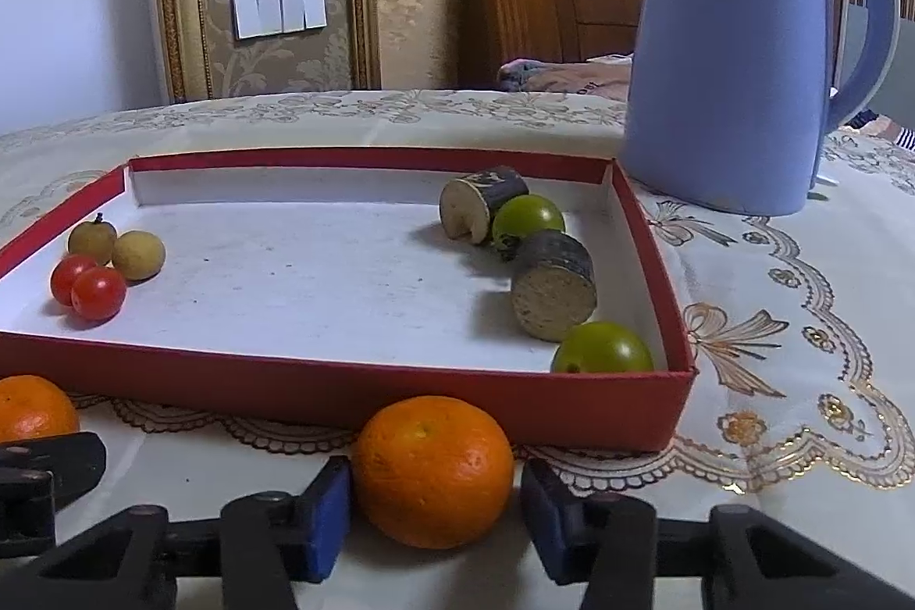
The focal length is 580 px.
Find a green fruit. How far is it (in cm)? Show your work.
Location: (595, 347)
Endpoints: (558, 347), (647, 347)
Apparent span = 647 - 558 = 89 px
Actual span ≈ 2.8 cm
Depth = focal length * actual span / apparent span = 580 * 2.8 / 89 = 18.2 cm
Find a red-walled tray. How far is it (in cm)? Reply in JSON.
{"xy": [313, 291], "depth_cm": 26.0}
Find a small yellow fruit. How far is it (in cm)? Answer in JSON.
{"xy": [140, 256], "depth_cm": 26.6}
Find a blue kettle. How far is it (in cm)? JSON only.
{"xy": [734, 108], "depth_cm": 31.5}
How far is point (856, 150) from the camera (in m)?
0.51
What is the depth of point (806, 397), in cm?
19.2
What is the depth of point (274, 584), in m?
0.07
